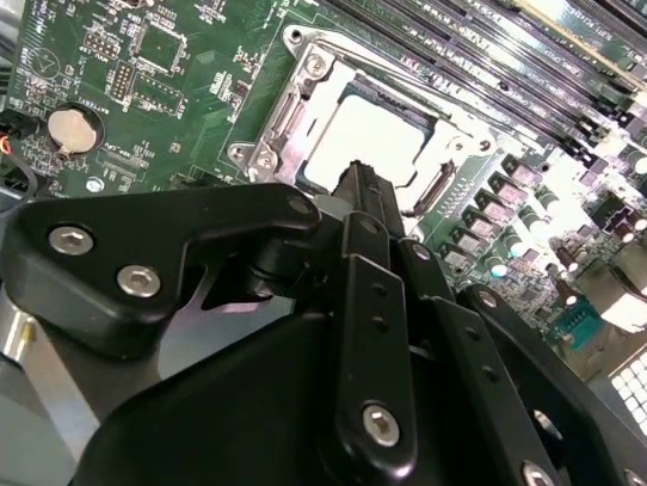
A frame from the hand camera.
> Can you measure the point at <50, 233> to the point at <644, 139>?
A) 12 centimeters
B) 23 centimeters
B) 23 centimeters
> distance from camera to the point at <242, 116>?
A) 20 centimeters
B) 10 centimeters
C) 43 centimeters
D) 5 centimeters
A) 20 centimeters
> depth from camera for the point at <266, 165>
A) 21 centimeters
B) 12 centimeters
A) 21 centimeters
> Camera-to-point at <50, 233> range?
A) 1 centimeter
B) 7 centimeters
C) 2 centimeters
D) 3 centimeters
B) 7 centimeters
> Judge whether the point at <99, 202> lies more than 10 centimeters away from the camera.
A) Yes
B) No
B) No
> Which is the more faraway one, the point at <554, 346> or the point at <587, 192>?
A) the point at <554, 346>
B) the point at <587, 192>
A) the point at <554, 346>
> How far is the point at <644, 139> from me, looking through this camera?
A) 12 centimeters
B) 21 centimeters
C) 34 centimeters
B) 21 centimeters
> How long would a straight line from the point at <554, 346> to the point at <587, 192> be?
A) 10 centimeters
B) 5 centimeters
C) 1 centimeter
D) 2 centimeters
A) 10 centimeters
